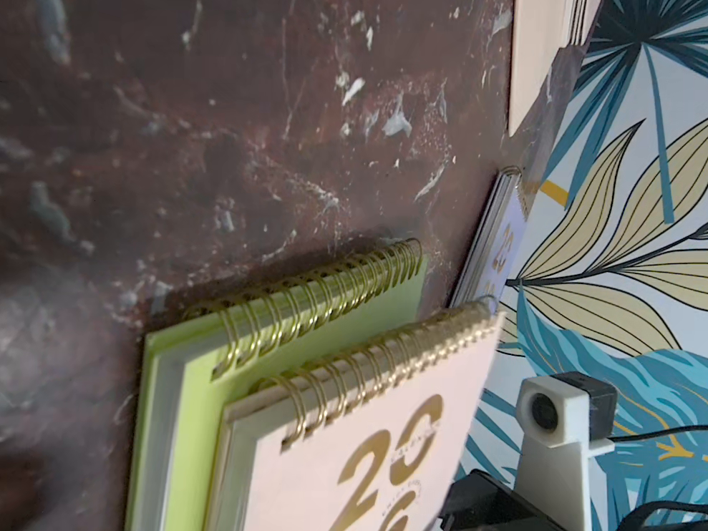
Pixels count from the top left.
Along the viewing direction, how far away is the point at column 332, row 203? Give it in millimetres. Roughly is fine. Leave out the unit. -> 157
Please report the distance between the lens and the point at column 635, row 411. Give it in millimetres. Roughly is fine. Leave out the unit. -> 638
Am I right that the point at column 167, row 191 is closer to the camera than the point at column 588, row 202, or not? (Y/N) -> Y
